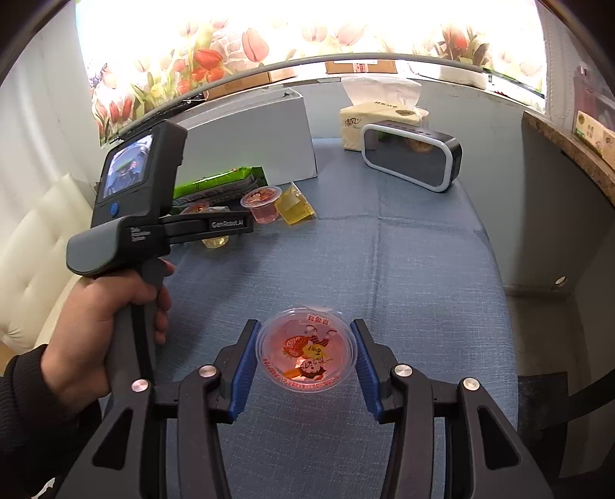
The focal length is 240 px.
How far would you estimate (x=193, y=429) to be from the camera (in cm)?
4.9

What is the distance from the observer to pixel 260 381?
0.146m

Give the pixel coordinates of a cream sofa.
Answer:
[34, 245]

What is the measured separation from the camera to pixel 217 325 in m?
0.182

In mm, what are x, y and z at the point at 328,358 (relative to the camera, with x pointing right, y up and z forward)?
(11, -41, 97)

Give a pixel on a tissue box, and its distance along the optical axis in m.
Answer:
(376,115), 0.293 m

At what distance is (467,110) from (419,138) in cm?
34.4

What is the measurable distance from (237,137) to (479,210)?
0.647 m

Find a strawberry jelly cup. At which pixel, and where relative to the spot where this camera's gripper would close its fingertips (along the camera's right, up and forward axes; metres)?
[305, 357], offset (0.000, -0.004, -0.032)

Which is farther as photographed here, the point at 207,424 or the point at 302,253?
the point at 302,253

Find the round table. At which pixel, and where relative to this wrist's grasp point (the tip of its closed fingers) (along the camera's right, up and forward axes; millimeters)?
(423, 268), offset (101, 33, 55)

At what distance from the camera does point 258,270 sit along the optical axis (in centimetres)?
21.6

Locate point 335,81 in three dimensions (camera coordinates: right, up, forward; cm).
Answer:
(7.5, 42.3, 41.9)

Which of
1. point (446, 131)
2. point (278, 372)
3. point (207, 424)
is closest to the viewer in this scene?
point (207, 424)

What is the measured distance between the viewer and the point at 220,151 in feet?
0.884

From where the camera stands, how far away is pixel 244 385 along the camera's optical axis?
80 millimetres

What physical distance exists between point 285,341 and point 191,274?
0.172 meters

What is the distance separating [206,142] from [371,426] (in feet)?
1.101

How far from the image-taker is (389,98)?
289 mm

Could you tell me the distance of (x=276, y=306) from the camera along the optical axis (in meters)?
0.186

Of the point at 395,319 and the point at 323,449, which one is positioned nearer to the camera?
the point at 323,449
